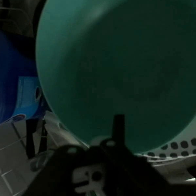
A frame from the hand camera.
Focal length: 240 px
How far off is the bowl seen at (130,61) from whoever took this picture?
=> 25.3cm
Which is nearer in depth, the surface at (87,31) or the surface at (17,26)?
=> the surface at (87,31)
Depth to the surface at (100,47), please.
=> 26.4cm
